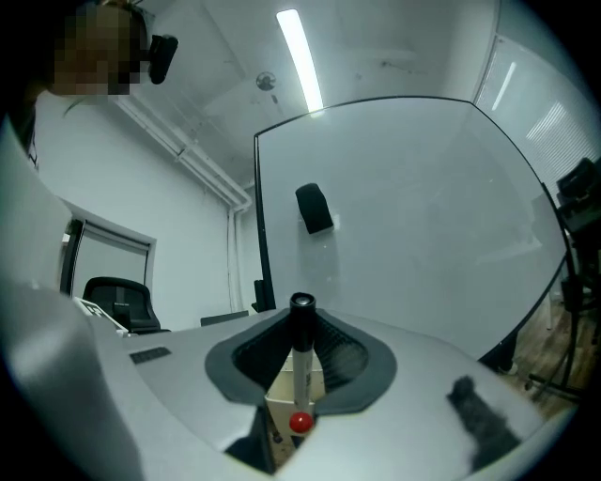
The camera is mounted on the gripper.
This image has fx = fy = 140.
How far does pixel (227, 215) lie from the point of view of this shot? The camera is separated from pixel (227, 215) by 238.0 centimetres.
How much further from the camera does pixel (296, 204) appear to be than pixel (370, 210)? The camera's distance to pixel (296, 204) is greater than its distance to pixel (370, 210) by 5.2 centimetres.
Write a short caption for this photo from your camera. Gripper holding a marker facing a blank whiteboard
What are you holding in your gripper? A marker with a black cap
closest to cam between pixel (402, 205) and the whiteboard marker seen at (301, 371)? Of pixel (402, 205) and the whiteboard marker seen at (301, 371), the camera is closer to the whiteboard marker seen at (301, 371).
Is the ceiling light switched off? No, it's on
